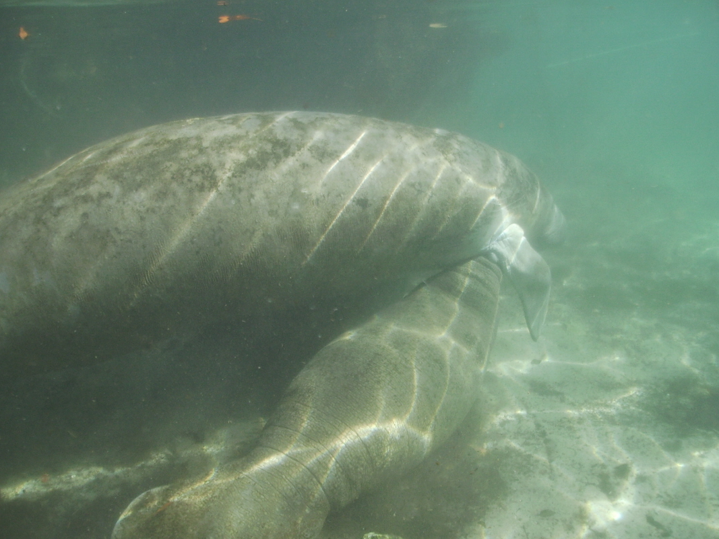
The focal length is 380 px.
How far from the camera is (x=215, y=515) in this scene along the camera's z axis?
7.16 feet

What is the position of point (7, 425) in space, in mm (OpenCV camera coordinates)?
(-2849, 1273, 3155)

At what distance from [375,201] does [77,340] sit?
2.65 m

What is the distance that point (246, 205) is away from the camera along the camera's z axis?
3054 mm

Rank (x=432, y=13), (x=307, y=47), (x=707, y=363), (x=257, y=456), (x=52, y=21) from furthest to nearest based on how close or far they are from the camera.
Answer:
(x=307, y=47) → (x=432, y=13) → (x=52, y=21) → (x=707, y=363) → (x=257, y=456)

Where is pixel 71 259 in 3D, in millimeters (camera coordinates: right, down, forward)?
(-2056, -66, 2794)

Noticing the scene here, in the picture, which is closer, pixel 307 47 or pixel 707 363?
pixel 707 363

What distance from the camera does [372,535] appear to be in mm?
2409

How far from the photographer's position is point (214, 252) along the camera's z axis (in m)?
3.01

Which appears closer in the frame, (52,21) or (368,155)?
(368,155)

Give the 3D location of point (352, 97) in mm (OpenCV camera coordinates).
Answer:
(-286, -7906, 17571)

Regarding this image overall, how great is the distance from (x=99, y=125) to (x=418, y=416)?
20100 mm

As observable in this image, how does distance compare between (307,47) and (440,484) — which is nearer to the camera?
(440,484)

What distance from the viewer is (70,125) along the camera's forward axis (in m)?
17.8

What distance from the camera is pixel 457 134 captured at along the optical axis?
4.66m

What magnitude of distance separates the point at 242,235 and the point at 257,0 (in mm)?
19763

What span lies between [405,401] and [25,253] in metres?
2.96

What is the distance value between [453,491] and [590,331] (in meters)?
3.99

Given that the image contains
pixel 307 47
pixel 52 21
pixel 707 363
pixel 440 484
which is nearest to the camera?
pixel 440 484

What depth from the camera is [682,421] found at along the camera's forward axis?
4.11 meters

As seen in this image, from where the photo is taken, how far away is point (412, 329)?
3436mm

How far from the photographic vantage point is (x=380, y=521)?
9.37ft

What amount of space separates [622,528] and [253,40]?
30684 mm
